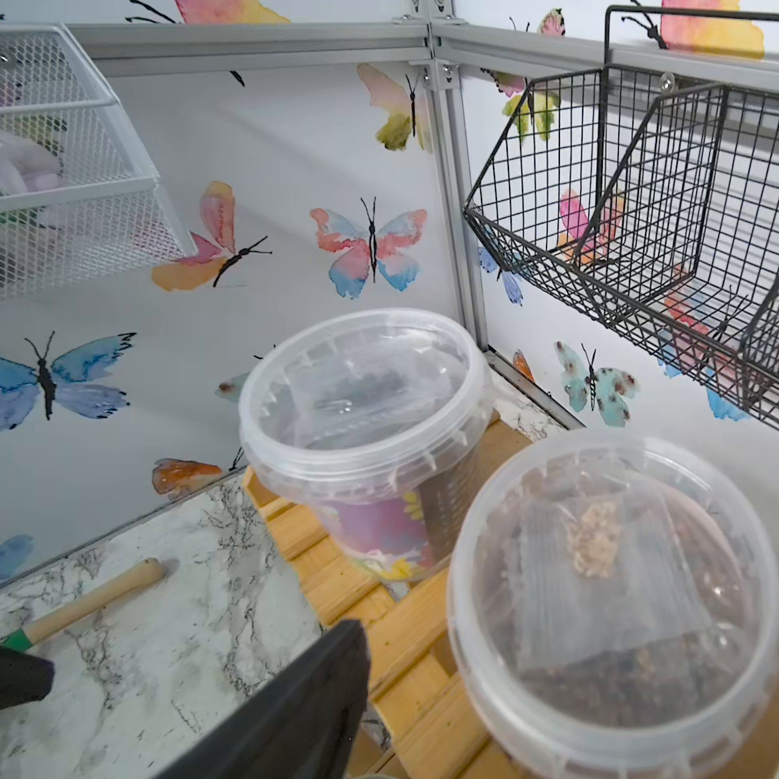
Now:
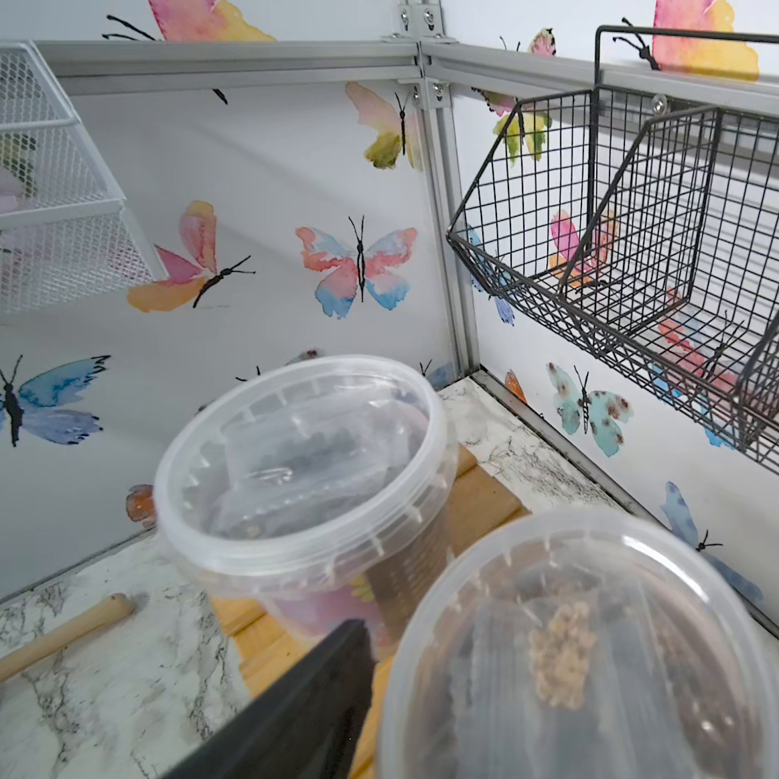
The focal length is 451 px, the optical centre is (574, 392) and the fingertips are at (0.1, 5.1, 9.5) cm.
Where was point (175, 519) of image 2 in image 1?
[258, 438]
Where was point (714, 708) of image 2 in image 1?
[723, 579]
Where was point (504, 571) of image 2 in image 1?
[541, 479]
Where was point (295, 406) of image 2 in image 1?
[347, 352]
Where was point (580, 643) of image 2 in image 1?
[609, 531]
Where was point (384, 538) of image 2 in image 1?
[436, 455]
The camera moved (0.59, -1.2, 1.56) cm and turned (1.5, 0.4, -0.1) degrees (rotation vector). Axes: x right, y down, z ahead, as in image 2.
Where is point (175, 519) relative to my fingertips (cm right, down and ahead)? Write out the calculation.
Match in image 1: (258, 438)
Lens distortion: small
Corrected for the turn = (258, 438) rotated by (-1.5, -0.4, 0.1) degrees = (252, 450)
Shift in x = 252 - 175 = 77 px
Pixels from centre = 252 - 574 = -322 px
Depth = (focal length × move right - pixels from centre × move ahead) / shift = (451 × 0.59 - (-322) × 1.56) / 77 = (266.09 - (-502.32)) / 77 = 768.41 / 77 = 10.0 cm
Right of the camera ≈ -8.9 cm
Down from the camera ≈ 2.6 cm
From the fingertips = (right, down, depth) - fingertips = (-8.9, 2.6, 10.0) - (0.1, 5.1, 9.5) = (-9.0, -2.5, 0.5) cm
Is that point where the fingertips would close? no
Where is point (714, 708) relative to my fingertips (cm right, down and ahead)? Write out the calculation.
Match in image 1: (723, 579)
Lens distortion: small
Corrected for the turn = (723, 579) rotated by (-1.5, -0.4, 0.1) degrees = (721, 593)
Shift in y = 593 - 708 = -115 px
Pixels from centre = 593 - 392 = 201 px
Depth = (focal length × move down - pixels from centre × move ahead) / shift = (451 × (-1.2) - 201 × 1.56) / (-115) = (-541.2 - 313.56) / (-115) = -854.76 / (-115) = 7.4 cm
Right of the camera ≈ 2.3 cm
Down from the camera ≈ 4.9 cm
From the fingertips = (right, down, depth) - fingertips = (2.3, 4.9, 7.4) - (0.1, 5.1, 9.5) = (2.2, -0.2, -2.1) cm
Is that point where the fingertips would close? maybe
